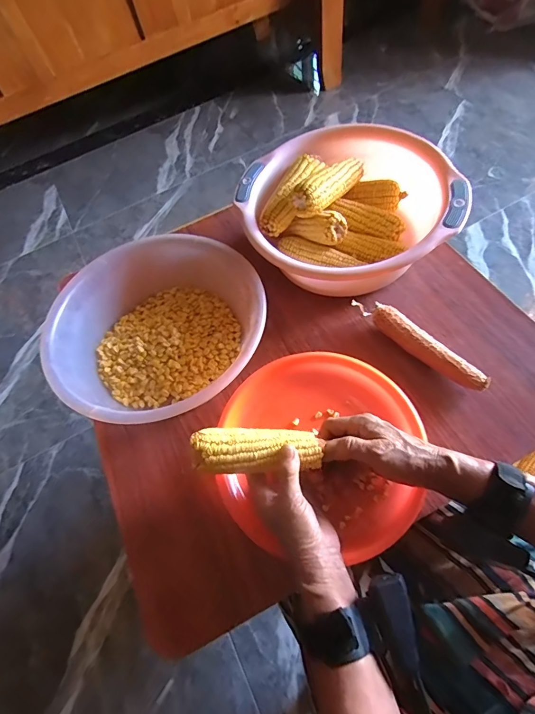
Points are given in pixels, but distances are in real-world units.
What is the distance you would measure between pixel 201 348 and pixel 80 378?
0.159 m

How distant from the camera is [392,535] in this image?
390mm

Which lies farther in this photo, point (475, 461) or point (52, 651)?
point (52, 651)

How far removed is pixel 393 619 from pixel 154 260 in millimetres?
519

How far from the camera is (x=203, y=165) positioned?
153.6cm

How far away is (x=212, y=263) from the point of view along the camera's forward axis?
1.816 ft

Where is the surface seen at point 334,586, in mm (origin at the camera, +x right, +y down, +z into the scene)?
(59, 203, 339)

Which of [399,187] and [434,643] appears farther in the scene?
[399,187]

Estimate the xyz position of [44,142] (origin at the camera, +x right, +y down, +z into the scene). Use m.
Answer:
(-1.032, -0.992, 1.771)

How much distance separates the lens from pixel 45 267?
1319 mm

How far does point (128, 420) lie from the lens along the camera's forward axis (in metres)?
0.424

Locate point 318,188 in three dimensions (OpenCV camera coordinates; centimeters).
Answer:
(6.8, -22.6, 51.2)

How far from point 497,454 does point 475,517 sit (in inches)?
4.14

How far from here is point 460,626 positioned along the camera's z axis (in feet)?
1.244

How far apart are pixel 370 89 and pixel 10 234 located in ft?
5.529

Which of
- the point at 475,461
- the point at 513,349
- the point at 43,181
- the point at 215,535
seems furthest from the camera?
the point at 43,181

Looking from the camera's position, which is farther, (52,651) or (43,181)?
(43,181)

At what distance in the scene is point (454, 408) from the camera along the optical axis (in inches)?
18.64

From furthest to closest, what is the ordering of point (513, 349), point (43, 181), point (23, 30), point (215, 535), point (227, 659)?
point (43, 181)
point (23, 30)
point (227, 659)
point (513, 349)
point (215, 535)

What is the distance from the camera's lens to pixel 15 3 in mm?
1100

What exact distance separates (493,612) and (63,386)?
515 mm

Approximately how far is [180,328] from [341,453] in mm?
286

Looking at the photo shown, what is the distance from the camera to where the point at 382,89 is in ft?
5.869
